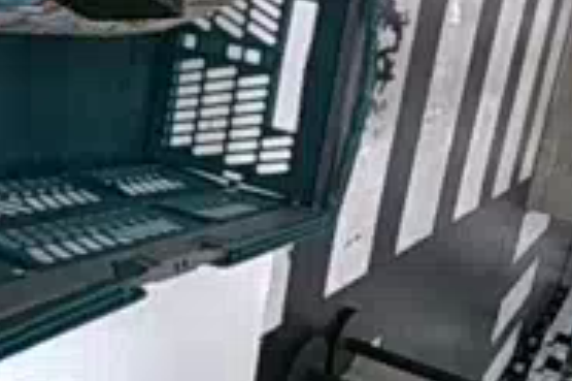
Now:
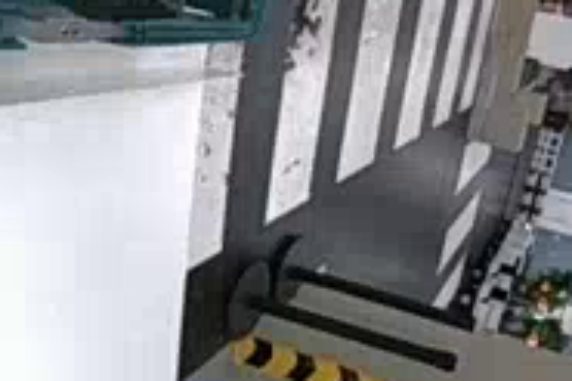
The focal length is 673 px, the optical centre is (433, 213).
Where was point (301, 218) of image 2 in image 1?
[360, 289]
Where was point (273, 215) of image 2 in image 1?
[333, 287]
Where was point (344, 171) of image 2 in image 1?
[403, 243]
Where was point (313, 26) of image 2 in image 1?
[379, 108]
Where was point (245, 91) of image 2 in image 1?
hidden
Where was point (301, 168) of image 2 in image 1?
[362, 242]
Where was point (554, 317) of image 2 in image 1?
out of view
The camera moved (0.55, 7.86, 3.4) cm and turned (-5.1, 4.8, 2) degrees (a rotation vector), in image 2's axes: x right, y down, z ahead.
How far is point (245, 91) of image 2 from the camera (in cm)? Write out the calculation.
Match in image 1: hidden, so can't triangulate
Depth by eye ≈ 229.2 cm
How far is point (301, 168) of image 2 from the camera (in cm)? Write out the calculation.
Match in image 1: (362, 242)
Lens distortion: small
Without the rotation = (362, 242) rotated by (5.1, -4.8, -2) degrees = (304, 186)
Parallax in y = 186 − 168 = 18 px
Pixels from centre = 186 − 213 = -27 px
Depth = (focal length × move down − pixels from centre × move ahead) ÷ parallax = (673 × 7.86 − (-27) × 3.4) ÷ 18 = (5289.78 − (-91.8)) ÷ 18 = 5381.58 ÷ 18 = 299.0 cm
